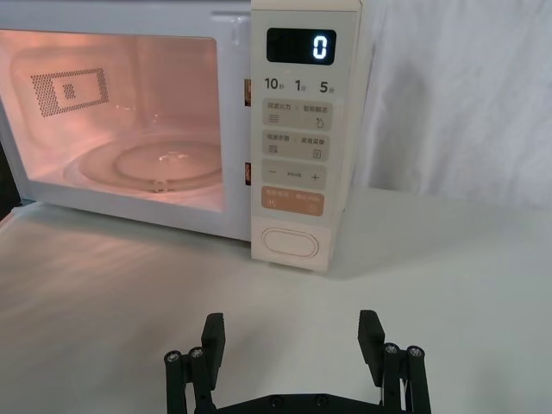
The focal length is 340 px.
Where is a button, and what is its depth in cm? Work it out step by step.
Location: (291, 243)
Endpoints: (261, 237), (317, 247)
Apparent span = √((317 - 261)² + (247 - 237)²) = 57 px
Physical span ≈ 5.7 cm
Depth = focal length · physical span / apparent span = 340 · 5.7 / 57 = 34.0 cm
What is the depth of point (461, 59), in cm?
52.5
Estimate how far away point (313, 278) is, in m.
0.357
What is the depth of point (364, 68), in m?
0.339
